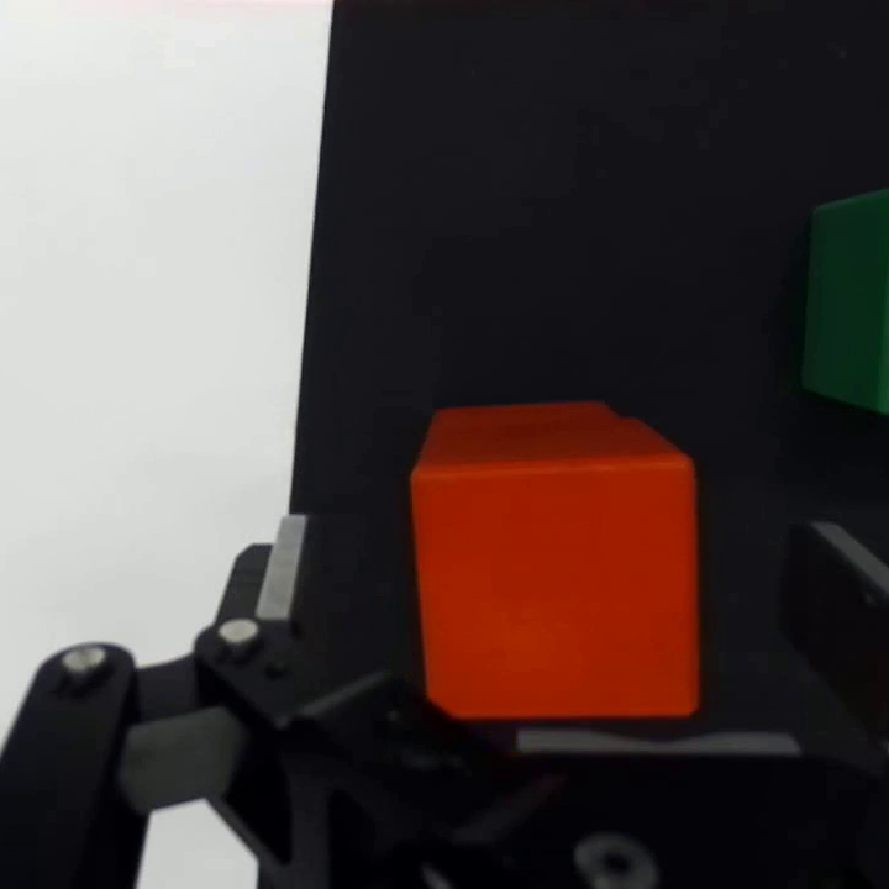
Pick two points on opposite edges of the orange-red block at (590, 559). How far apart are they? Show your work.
Physical span ≈ 5.2 cm
Opposite edges: (417, 564), (697, 557)
Span in pixels = sqrt((697 - 417)^2 + (564 - 557)^2) = 280 px
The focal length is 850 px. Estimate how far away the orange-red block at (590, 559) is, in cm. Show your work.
Distance = focal length * physical span / span in pixels = 850 * 5.2 / 280 = 15.8 cm
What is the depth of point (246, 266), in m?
0.252
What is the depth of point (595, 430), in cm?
19.4
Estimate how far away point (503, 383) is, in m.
0.248
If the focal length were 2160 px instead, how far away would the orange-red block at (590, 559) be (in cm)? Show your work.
Distance = focal length * physical span / span in pixels = 2160 * 5.2 / 280 = 40.1 cm
